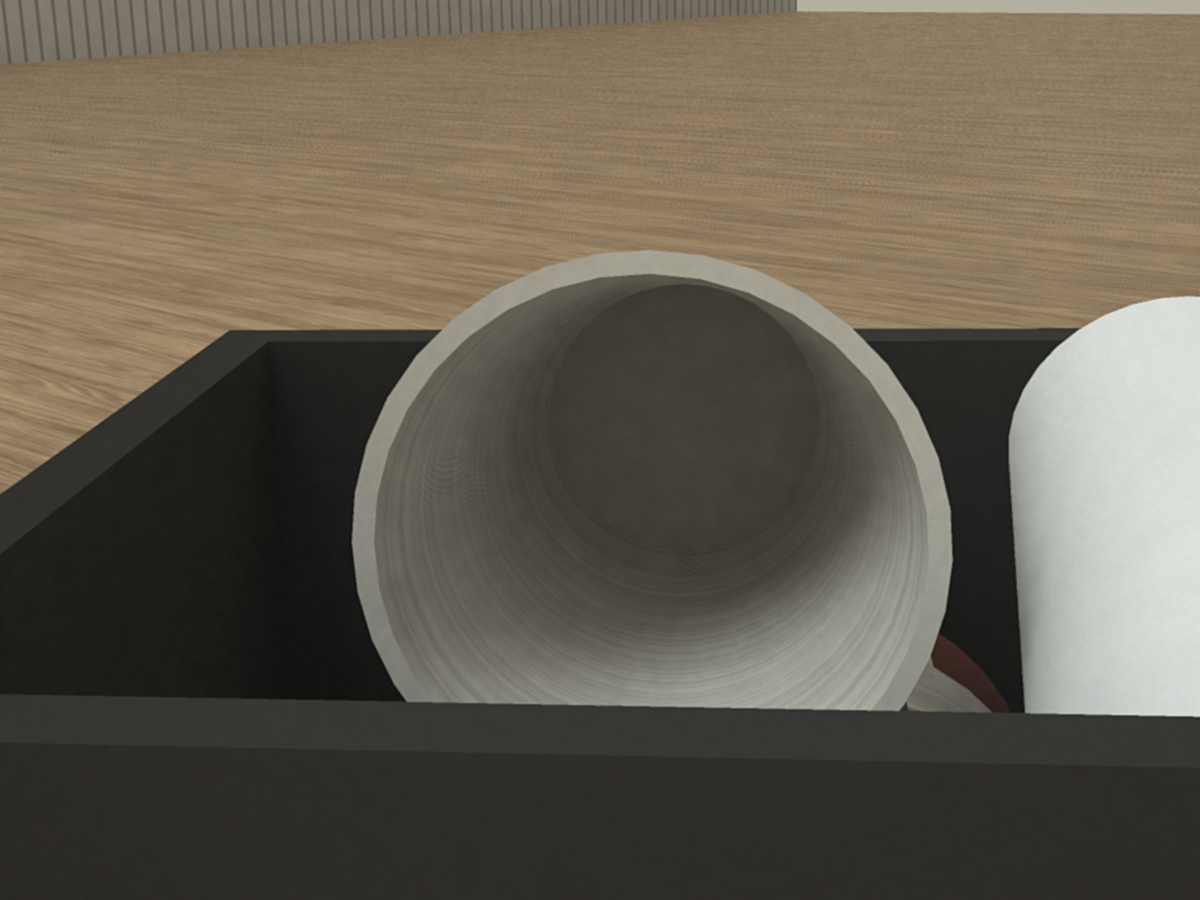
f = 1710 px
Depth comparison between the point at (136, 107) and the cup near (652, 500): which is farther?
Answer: The point at (136, 107)
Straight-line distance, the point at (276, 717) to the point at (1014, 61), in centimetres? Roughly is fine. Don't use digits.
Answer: Two hundred ninety-eight centimetres
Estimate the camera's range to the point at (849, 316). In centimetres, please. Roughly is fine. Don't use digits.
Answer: Ninety-five centimetres
